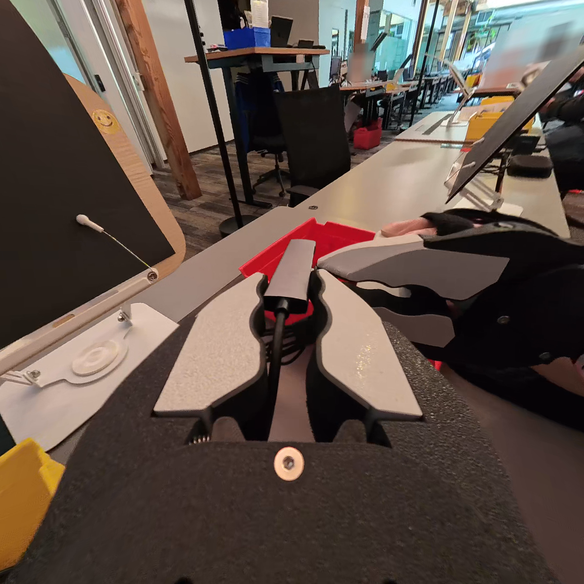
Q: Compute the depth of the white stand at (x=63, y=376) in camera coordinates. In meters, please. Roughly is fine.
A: Roughly 0.36 meters.
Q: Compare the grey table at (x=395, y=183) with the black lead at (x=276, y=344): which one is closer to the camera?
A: The black lead.
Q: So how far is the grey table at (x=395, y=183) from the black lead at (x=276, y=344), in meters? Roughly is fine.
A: Roughly 1.09 meters.
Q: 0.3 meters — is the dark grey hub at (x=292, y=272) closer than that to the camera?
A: Yes.
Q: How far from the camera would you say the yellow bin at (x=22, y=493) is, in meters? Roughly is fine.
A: Roughly 0.21 meters.
